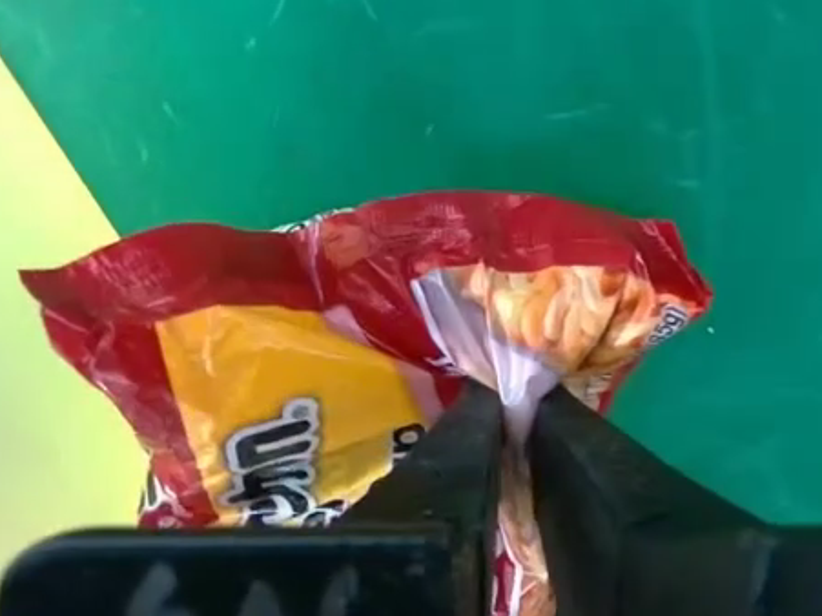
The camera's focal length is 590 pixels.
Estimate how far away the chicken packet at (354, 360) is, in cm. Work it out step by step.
Physical span ≈ 9.3 cm
Edges: (106, 392), (690, 319)
Apparent span = √((690 - 106)² + (392 - 319)²) = 589 px
Distance from the camera = focal length · physical span / apparent span = 590 · 9.3 / 589 = 9.3 cm
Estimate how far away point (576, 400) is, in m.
0.095
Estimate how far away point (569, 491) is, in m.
0.073
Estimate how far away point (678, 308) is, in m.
0.097
